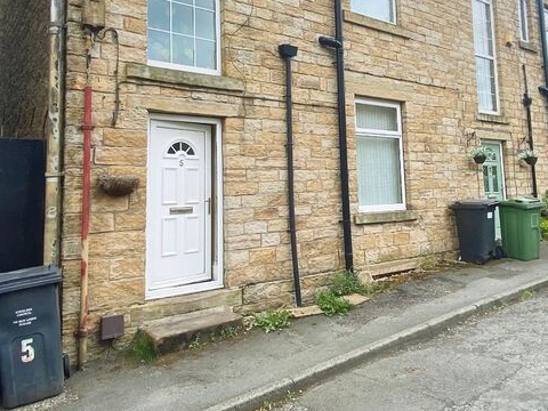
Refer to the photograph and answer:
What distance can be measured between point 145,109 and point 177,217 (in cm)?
137

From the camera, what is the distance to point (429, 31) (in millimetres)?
8901

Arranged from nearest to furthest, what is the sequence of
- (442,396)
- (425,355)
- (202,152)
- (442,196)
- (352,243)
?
(442,396) → (425,355) → (202,152) → (352,243) → (442,196)

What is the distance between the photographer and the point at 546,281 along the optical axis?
7.41 m

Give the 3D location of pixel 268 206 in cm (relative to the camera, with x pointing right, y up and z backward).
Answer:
(-5, 2, -663)

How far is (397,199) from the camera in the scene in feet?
27.6

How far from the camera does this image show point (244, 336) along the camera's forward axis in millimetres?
5903

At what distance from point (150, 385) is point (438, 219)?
5.95 meters

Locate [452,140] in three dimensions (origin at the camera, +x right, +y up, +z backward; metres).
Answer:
(3.49, 1.26, -9.17)

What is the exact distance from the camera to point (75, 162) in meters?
5.20

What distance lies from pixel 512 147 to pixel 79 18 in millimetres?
9255

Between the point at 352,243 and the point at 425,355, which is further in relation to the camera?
the point at 352,243

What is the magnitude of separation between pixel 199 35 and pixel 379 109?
11.4 feet

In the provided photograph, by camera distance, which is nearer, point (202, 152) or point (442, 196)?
point (202, 152)

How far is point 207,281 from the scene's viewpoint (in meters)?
6.33

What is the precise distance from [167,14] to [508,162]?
8139 millimetres

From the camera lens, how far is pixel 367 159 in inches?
316

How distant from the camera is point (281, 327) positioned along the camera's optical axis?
6.15 meters

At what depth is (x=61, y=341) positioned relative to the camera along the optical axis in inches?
191

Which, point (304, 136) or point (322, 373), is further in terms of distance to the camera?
point (304, 136)

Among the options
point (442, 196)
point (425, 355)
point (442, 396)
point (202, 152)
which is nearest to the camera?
point (442, 396)

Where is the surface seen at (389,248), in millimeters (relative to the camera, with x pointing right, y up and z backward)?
(1910, -675, -7989)

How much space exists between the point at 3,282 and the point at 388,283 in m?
5.23
